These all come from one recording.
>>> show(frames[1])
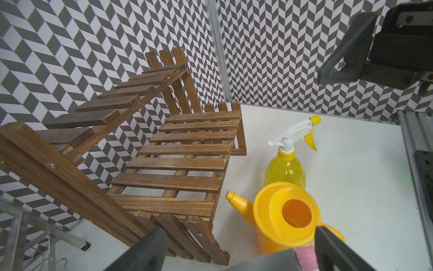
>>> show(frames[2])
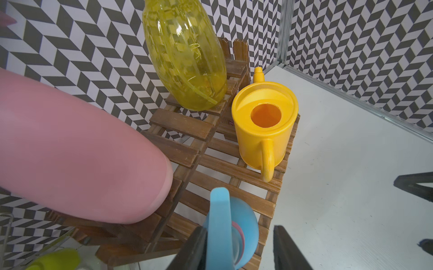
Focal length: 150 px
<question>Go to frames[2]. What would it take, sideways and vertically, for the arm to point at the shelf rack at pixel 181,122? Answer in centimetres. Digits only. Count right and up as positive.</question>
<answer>-6.7, 0.9</answer>
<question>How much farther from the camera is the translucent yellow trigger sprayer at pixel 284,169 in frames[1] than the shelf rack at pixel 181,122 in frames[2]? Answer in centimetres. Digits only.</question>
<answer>7.3</answer>
